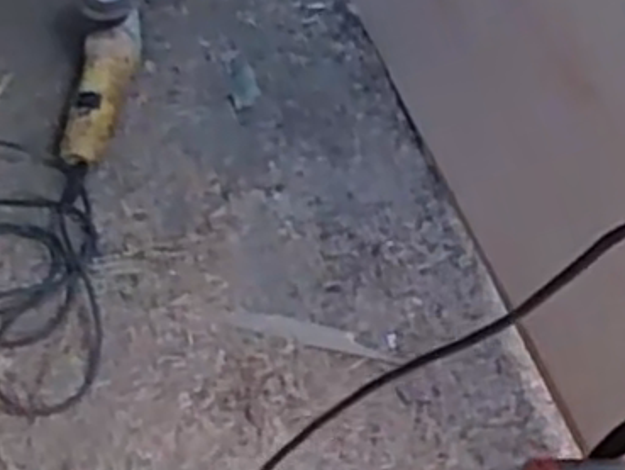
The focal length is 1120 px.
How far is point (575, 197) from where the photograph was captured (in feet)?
3.966

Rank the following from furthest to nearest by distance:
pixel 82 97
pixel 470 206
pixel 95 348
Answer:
1. pixel 82 97
2. pixel 95 348
3. pixel 470 206

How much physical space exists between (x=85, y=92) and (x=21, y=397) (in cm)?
45.7

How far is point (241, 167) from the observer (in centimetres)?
159.4

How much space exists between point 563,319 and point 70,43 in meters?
0.936

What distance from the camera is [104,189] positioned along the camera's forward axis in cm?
157.6

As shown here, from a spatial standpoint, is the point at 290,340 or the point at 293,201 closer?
the point at 290,340

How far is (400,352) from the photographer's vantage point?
4.466ft

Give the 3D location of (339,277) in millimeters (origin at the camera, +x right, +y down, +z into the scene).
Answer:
(35, 55, 1444)

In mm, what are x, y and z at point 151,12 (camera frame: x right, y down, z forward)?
(-257, -354, 1803)

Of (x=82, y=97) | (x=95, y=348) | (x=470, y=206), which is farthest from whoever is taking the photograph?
(x=82, y=97)

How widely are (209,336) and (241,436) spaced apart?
0.152 metres

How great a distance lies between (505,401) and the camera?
1.340 metres

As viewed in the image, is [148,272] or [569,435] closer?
[569,435]

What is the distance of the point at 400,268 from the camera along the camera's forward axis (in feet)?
4.769

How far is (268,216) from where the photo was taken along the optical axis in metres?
1.530

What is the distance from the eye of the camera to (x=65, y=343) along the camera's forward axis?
143.1cm

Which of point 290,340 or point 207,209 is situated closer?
point 290,340

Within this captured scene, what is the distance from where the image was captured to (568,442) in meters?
1.316

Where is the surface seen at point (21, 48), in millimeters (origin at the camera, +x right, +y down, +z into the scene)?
(-464, -297, 1798)

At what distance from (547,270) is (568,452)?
0.224 metres

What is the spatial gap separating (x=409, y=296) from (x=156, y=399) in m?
0.344

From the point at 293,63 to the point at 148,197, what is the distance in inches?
12.40
